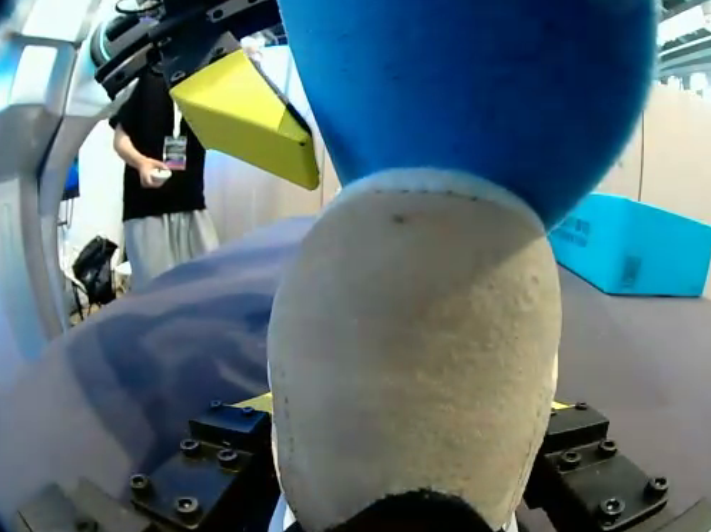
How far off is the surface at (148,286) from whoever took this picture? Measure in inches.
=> 13.0 in
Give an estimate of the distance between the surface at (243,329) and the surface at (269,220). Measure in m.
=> 1.913 m
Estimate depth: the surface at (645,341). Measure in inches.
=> 7.4 in
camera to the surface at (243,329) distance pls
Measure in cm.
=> 24.2 cm
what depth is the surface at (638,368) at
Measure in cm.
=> 15.4 cm
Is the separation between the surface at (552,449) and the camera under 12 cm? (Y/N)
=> Y
